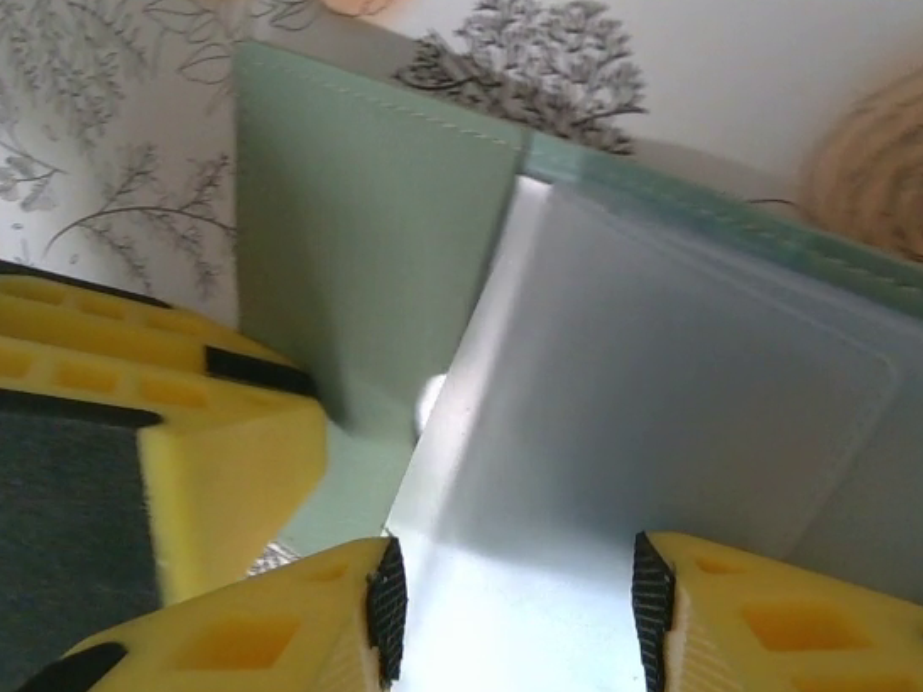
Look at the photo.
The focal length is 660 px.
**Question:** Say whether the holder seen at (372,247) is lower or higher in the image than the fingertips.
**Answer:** Higher.

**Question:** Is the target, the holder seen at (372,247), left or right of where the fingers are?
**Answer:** Left.

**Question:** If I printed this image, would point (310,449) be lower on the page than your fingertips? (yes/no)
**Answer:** No.

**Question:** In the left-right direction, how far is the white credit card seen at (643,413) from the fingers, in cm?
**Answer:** Right by 1.8 centimetres.

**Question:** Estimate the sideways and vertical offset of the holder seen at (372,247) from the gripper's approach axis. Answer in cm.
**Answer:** Left by 2.6 centimetres, up by 3.2 centimetres.

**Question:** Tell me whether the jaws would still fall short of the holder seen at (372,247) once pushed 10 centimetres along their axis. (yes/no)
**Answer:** No.

